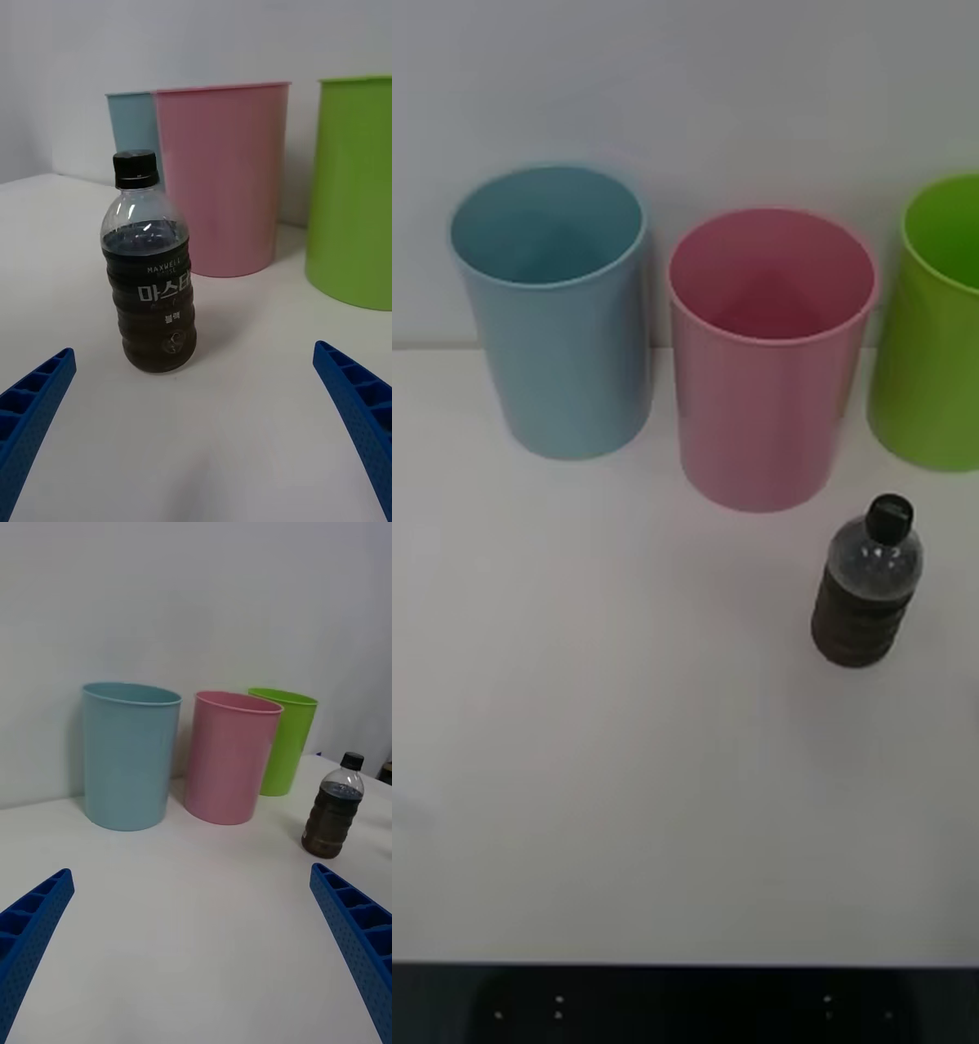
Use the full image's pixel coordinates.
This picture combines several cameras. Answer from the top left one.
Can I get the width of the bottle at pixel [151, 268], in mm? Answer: 64 mm.
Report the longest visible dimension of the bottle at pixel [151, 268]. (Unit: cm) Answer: 18.3 cm.
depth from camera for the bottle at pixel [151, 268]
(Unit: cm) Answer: 23.0 cm.
